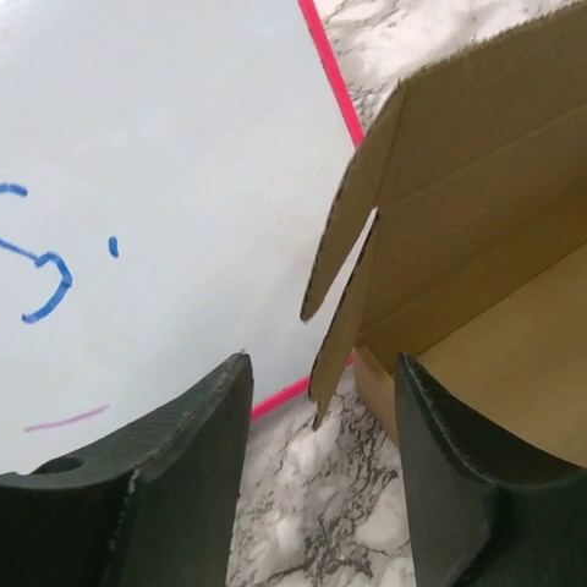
| L/R of the box near (558, 330) w.r.t. gripper | right |
| the box near (558, 330) depth along approach from the gripper tips | 8.2 cm |
